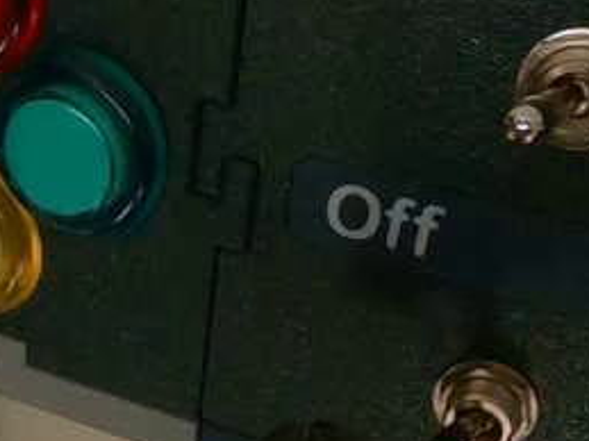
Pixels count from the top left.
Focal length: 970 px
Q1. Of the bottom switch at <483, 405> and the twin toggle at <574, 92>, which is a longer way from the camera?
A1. The bottom switch.

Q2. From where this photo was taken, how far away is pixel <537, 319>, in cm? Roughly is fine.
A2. 16 cm.

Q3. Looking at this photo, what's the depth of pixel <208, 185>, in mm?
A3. 167 mm.

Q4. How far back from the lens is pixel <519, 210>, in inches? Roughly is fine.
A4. 6 in.

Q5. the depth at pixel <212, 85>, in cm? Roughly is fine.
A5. 16 cm.

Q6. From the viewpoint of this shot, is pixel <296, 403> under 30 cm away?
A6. Yes.

